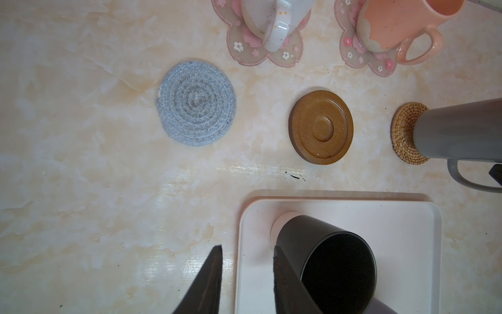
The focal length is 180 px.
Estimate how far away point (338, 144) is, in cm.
28.2
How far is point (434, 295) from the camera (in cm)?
32.6
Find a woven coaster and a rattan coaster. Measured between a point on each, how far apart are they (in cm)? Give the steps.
Woven coaster: at (195, 102), depth ≈ 23.7 cm
Rattan coaster: at (404, 133), depth ≈ 31.6 cm
Difference in the image plane ≈ 35.5 cm
Depth difference = 31.6 − 23.7 = 7.9 cm
Distance = √(difference in the image plane² + depth difference²) = √(35.5² + 7.9²) = 36.4 cm
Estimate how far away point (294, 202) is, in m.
0.271
